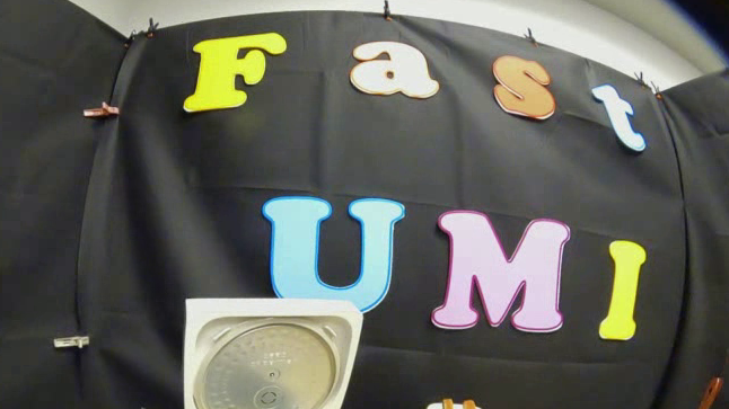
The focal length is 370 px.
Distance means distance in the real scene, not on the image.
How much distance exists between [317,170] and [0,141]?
781 millimetres

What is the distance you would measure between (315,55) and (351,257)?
668 mm

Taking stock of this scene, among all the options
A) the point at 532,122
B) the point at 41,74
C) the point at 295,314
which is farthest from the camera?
the point at 532,122

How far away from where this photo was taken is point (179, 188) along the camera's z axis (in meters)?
0.847

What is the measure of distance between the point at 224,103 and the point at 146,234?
18.52 inches

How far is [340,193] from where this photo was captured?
0.867 m

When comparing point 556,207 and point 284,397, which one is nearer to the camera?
point 284,397

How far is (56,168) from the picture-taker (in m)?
0.689

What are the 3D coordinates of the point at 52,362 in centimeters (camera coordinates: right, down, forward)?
(-74.8, 40.6, 55.0)

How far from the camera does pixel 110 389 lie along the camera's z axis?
0.659 meters

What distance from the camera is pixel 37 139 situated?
624 mm

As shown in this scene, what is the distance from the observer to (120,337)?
721mm

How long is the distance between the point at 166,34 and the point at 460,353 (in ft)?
4.636

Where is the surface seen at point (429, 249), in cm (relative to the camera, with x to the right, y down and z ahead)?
(15.5, 11.3, 84.4)

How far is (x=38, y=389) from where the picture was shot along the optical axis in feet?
1.570

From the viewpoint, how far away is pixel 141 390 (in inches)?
27.09

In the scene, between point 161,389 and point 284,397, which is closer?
point 284,397

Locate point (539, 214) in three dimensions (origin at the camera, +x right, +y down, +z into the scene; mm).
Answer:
(469, 1, 885)

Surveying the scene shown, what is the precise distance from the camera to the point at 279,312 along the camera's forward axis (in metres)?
0.394

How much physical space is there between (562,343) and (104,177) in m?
1.328

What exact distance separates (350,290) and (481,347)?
0.361m

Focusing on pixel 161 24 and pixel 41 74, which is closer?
pixel 41 74

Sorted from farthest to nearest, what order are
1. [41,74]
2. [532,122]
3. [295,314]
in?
[532,122] > [41,74] > [295,314]
